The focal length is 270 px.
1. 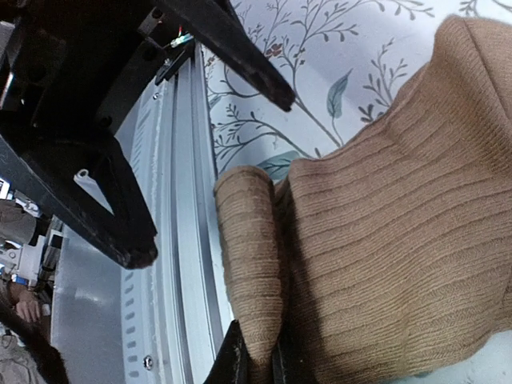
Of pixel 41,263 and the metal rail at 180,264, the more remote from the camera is pixel 41,263.
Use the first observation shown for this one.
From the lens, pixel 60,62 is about 7 cm away.
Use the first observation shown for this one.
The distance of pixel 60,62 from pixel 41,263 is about 77 cm.
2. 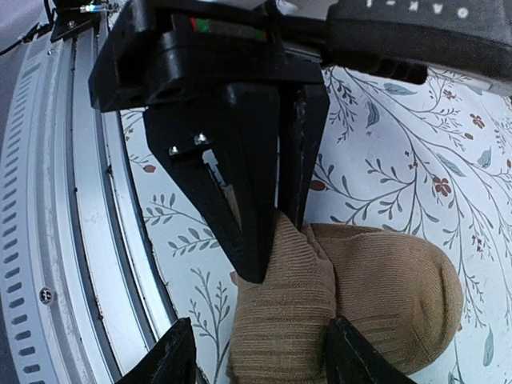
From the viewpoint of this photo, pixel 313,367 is 9 cm away.
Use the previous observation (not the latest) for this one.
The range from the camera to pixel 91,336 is 22 cm.
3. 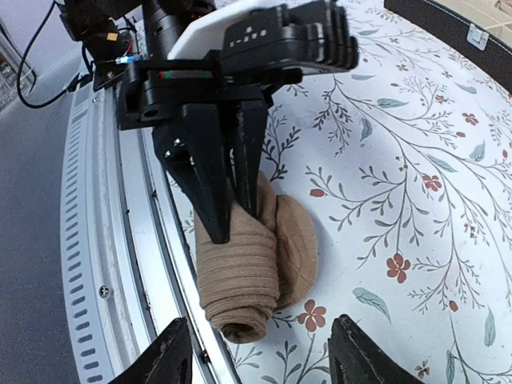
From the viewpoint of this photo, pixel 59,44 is 47 cm away.
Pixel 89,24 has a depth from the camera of 29 cm.
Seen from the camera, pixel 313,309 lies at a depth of 15 cm.
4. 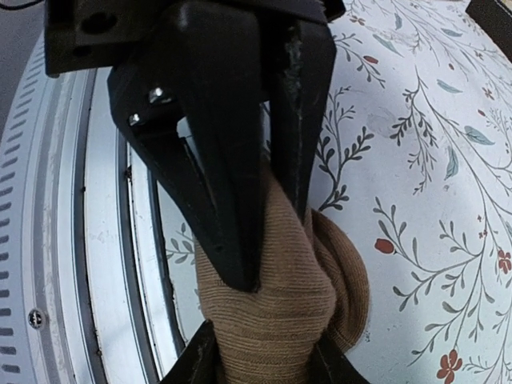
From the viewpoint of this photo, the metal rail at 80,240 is 12 cm away.
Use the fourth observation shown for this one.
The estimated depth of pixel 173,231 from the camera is 12 cm.
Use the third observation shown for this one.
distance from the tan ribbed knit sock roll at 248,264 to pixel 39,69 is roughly 73 cm
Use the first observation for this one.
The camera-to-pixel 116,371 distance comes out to 17 cm.
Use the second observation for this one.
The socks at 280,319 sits 10 cm from the camera.
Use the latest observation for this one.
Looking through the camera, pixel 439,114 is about 15 cm away.
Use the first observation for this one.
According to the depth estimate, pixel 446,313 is 5 cm from the camera.
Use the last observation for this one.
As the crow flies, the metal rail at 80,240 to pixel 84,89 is 11 cm.
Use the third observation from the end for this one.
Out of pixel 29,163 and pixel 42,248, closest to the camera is pixel 42,248.
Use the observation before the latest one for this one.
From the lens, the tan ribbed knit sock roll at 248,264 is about 14 cm away.
